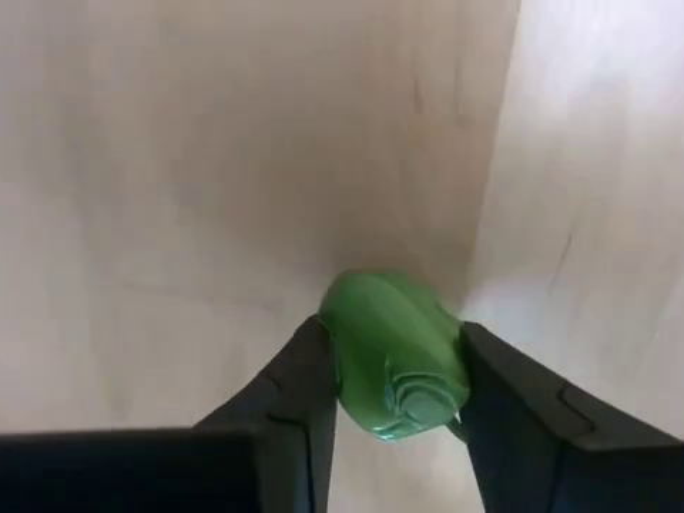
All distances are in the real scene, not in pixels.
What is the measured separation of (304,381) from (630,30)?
0.282ft

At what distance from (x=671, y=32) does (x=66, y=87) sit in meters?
0.126

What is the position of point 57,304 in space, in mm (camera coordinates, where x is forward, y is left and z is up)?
(134, 81, -14)

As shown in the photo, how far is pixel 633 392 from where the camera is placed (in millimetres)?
112

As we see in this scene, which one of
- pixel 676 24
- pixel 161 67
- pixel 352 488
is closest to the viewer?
pixel 676 24

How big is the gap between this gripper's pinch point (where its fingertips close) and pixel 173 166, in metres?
0.069

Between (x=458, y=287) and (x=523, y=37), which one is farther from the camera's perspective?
(x=458, y=287)

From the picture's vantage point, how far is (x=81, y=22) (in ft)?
0.330

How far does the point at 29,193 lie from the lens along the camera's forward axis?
121mm

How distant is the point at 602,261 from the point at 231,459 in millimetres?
95

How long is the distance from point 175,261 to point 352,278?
5.0cm

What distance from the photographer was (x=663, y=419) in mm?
114

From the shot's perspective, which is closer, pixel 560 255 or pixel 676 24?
pixel 676 24

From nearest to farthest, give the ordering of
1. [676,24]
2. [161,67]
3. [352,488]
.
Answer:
[676,24]
[161,67]
[352,488]

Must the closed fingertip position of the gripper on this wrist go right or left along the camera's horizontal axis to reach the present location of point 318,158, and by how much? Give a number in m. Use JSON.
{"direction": "left", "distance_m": 0.021}

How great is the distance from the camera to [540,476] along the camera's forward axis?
0.062 meters

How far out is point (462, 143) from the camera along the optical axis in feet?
0.314

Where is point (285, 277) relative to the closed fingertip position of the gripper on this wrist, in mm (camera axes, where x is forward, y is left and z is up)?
(9, 30, 14)

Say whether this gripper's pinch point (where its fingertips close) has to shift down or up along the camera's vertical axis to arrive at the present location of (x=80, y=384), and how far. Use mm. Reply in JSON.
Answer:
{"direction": "down", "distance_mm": 21}

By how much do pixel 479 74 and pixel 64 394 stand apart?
5.98 inches

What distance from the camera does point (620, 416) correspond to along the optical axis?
2.43 inches

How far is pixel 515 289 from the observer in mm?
107

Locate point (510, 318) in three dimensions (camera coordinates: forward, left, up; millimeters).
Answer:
(110, -41, -15)

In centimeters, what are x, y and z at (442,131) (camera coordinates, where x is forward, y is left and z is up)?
(9.6, -2.1, 2.6)

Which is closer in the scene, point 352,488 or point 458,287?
point 458,287

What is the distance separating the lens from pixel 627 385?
0.367 feet
